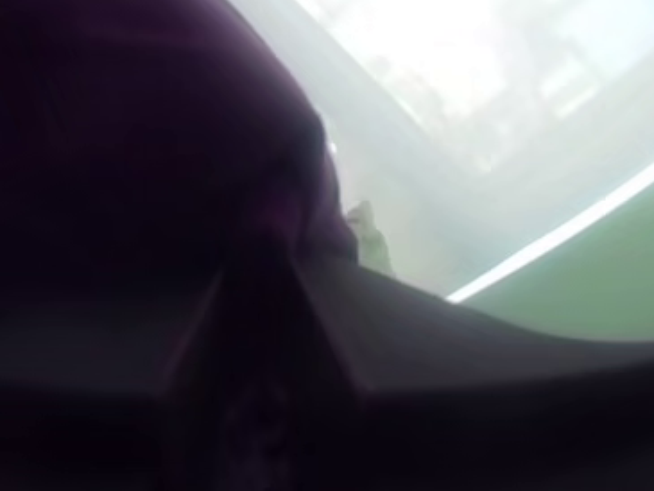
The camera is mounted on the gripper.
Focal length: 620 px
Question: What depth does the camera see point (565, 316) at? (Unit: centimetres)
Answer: 93 cm

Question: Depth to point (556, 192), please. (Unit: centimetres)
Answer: 80 cm

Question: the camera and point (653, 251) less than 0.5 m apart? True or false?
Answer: false

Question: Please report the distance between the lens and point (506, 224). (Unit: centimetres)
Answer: 84 cm

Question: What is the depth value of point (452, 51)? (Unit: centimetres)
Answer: 67 cm

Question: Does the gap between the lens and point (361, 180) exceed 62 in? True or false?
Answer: false

